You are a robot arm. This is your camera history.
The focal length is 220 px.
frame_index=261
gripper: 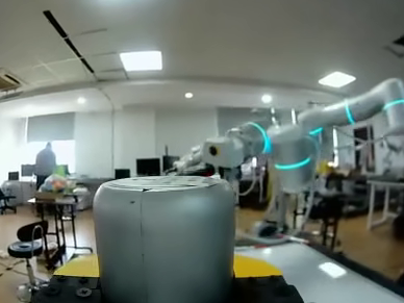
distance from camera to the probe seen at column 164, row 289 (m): 0.06
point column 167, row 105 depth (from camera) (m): 4.92
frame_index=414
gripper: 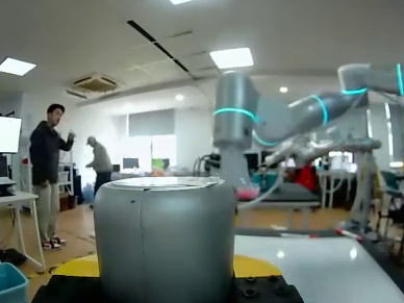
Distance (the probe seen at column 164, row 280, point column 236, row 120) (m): 0.45
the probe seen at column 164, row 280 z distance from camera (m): 0.06
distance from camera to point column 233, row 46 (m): 2.93
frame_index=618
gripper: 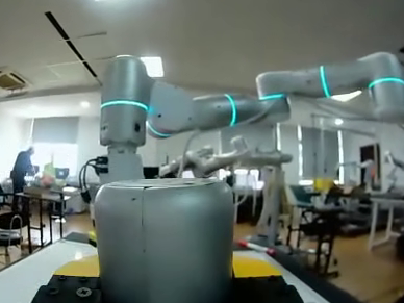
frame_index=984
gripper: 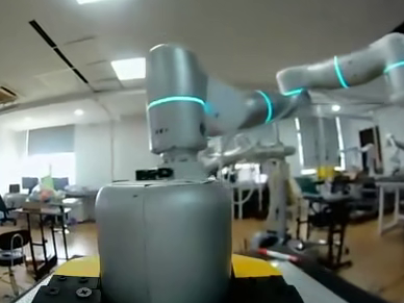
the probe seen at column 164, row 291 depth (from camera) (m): 0.06
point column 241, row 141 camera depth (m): 1.44
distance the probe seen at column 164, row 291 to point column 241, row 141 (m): 1.41
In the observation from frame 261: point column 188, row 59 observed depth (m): 3.24
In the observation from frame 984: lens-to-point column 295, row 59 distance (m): 3.01
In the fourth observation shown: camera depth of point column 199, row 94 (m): 0.36
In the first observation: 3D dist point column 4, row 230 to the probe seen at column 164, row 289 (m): 4.00
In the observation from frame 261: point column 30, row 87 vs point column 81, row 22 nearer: point column 81, row 22
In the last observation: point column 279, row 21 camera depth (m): 2.13
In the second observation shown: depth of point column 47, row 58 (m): 2.53
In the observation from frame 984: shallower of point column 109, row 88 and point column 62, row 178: point column 109, row 88
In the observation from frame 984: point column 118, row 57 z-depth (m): 2.68
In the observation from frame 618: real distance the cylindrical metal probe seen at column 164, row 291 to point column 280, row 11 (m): 2.53
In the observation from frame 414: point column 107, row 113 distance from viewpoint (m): 5.58
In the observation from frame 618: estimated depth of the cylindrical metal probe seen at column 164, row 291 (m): 0.06
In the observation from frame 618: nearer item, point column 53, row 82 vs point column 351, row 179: point column 53, row 82
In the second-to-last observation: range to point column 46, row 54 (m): 2.34
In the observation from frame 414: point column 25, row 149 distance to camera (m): 3.46
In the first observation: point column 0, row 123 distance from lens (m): 3.45
